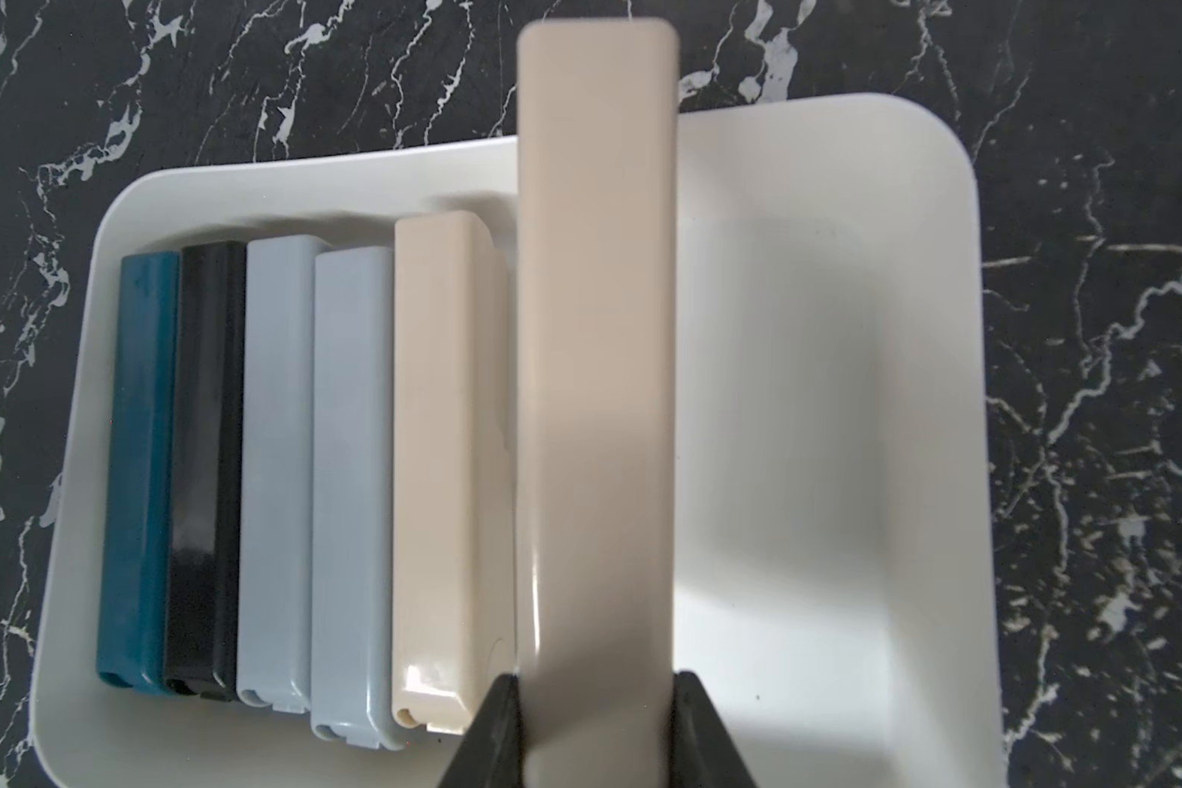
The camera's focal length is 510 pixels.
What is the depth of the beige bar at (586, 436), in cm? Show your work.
Physical span ≈ 2.3 cm
Endpoints: (519, 436), (673, 437)
Span in pixels = √((673 − 519)² + (437 − 436)²) = 154 px
Depth = focal length × physical span / span in pixels = 510 × 2.3 / 154 = 7.6 cm
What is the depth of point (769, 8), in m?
0.179
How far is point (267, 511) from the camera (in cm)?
15.4
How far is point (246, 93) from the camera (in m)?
0.223
